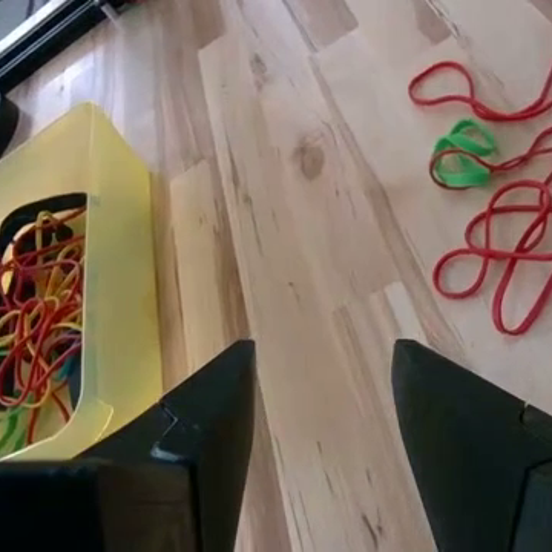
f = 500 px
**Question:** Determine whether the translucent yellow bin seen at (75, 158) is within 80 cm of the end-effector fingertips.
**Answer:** Yes.

